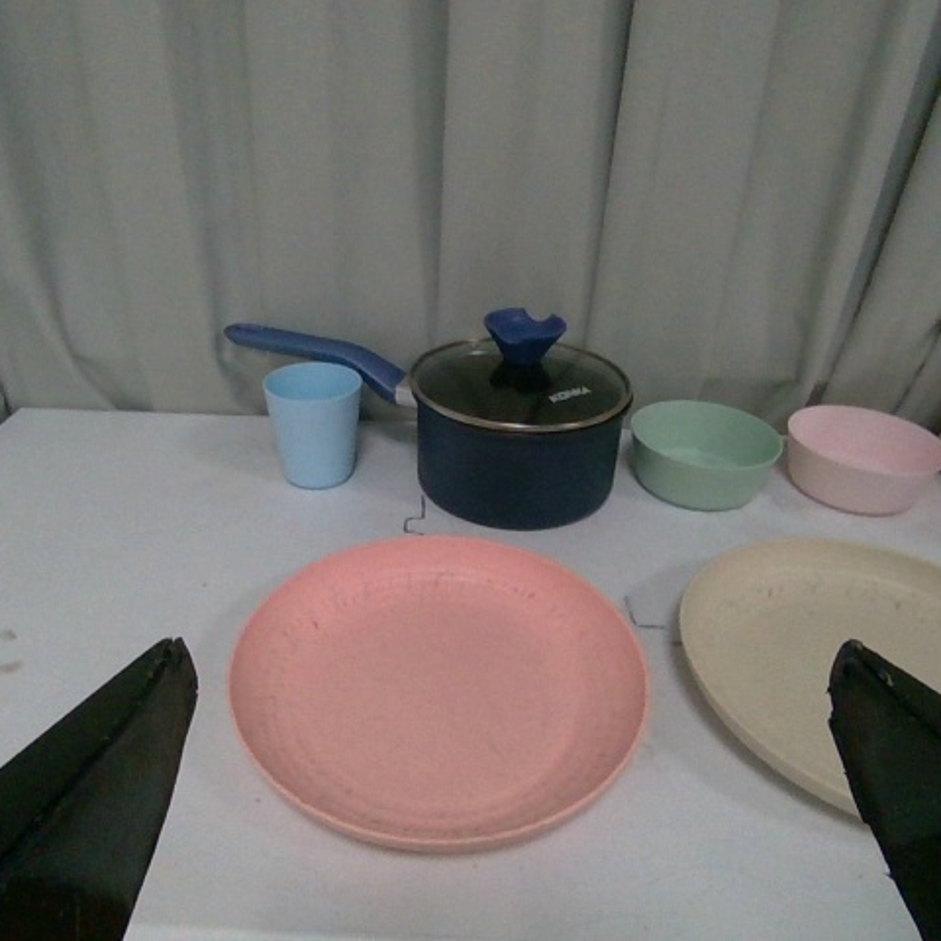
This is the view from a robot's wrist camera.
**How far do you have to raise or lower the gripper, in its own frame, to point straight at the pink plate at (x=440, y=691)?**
252 mm down

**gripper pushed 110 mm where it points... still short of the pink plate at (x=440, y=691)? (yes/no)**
Yes

